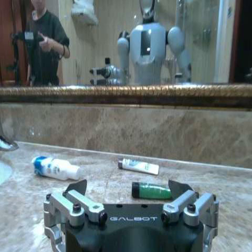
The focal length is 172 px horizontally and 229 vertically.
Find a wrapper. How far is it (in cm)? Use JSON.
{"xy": [138, 166], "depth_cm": 47.5}
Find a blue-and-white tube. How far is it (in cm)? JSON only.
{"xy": [56, 168], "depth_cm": 45.4}
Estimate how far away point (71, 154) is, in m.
0.60
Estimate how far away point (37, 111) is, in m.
0.69
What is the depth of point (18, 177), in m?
0.48
